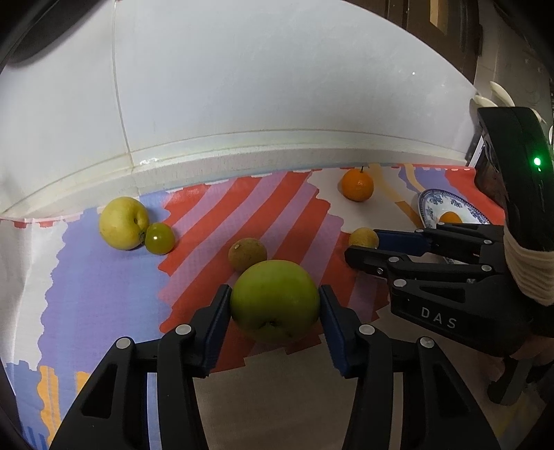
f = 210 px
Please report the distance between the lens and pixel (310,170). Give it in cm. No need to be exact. About 26 cm.
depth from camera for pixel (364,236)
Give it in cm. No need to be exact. About 16 cm.
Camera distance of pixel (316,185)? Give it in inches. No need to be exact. About 10 in.
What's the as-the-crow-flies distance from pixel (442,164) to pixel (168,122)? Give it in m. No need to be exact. About 0.51 m.
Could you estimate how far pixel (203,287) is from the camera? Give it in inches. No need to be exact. About 6 in.
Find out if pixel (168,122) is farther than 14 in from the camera No.
